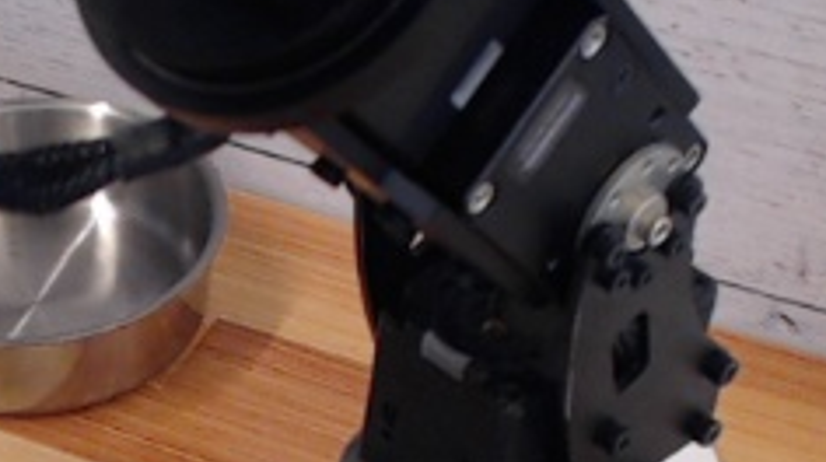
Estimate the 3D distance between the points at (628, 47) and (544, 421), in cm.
6.6
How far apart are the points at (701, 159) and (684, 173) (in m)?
0.005
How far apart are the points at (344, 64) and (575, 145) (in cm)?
5.6
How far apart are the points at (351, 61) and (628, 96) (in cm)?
6.1
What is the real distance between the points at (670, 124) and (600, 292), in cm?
2.3
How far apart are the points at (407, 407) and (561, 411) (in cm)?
2.8
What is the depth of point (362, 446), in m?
0.330
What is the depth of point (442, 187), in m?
0.256
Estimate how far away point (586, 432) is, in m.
0.299
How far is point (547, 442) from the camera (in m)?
0.312
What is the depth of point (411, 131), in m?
0.245
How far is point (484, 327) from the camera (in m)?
0.308
